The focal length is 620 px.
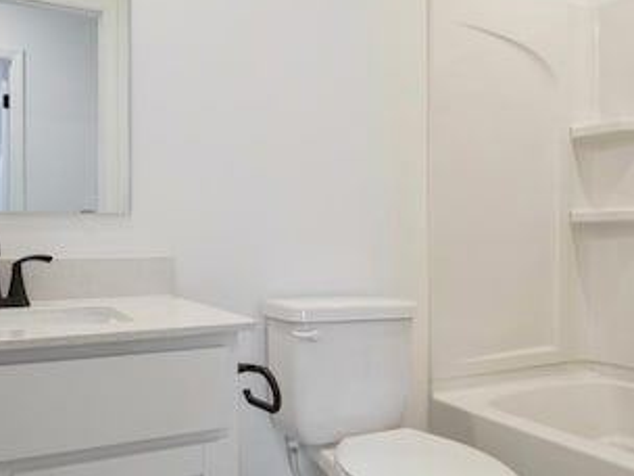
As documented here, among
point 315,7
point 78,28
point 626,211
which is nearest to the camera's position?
point 78,28

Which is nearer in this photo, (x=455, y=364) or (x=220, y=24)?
(x=220, y=24)

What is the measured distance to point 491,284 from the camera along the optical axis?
7.45 ft

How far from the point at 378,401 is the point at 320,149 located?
78cm

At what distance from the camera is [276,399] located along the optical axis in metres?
1.51

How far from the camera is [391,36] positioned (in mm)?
2063

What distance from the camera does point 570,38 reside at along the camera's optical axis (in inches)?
96.2

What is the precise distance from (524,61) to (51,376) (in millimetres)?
1993

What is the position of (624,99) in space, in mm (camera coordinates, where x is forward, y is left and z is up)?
(2353, -1191, 538)

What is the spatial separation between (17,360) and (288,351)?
0.79 metres

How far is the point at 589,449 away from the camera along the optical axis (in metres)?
1.61

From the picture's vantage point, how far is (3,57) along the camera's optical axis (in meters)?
1.57

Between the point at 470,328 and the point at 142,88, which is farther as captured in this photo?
the point at 470,328

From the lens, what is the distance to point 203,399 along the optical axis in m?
1.19

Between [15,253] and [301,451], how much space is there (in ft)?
3.15

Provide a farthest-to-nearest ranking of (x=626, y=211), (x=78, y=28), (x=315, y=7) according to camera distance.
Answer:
(x=626, y=211), (x=315, y=7), (x=78, y=28)

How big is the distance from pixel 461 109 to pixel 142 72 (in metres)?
1.12

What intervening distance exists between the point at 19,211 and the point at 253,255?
2.05 ft

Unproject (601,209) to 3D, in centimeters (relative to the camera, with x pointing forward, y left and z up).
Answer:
(239, -112, 11)

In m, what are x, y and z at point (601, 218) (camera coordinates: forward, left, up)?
(2.35, -1.09, 0.08)

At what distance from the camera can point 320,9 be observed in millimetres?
1936

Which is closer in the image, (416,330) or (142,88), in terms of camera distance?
(142,88)

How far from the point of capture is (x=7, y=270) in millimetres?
1504
